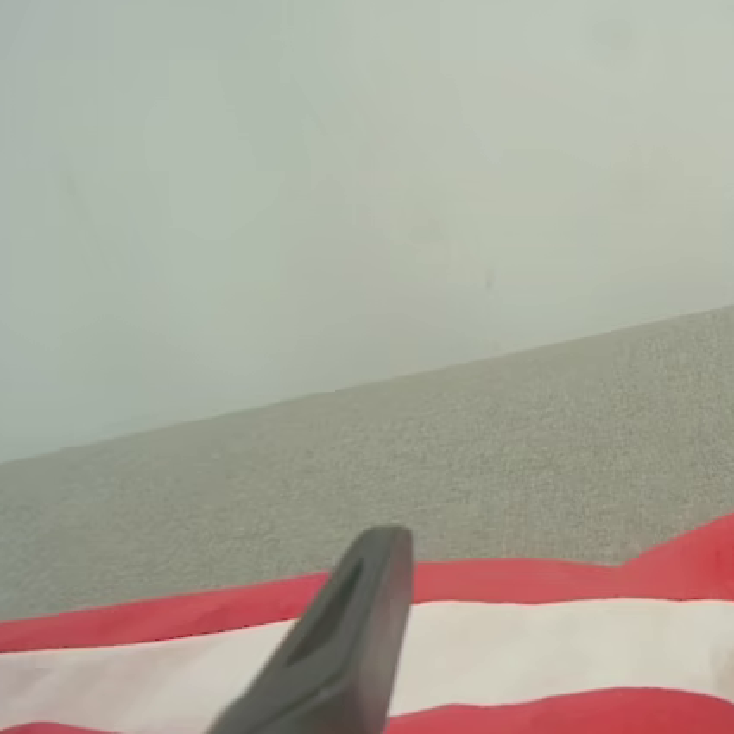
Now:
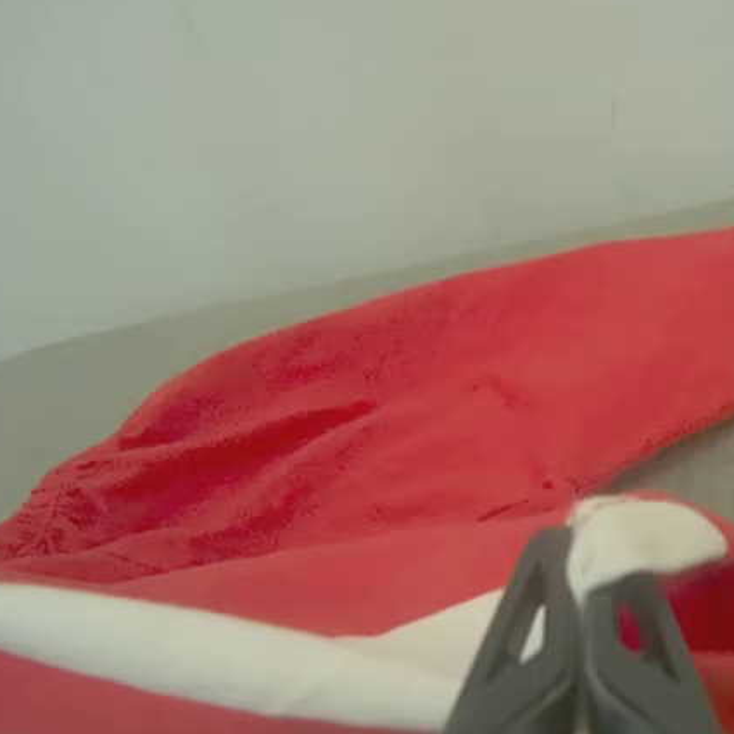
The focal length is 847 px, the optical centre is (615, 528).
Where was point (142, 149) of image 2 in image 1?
out of view
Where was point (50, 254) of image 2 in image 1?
out of view
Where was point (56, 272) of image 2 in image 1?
out of view
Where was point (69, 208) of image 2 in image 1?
out of view
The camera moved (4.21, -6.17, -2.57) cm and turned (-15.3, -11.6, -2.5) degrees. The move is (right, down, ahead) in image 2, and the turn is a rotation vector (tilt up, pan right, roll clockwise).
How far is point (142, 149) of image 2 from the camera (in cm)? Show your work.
Same point in image 1: out of view, so can't triangulate
Estimated depth ≈ 68.2 cm
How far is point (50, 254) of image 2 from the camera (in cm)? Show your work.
Same point in image 1: out of view, so can't triangulate
Estimated depth ≈ 78.4 cm
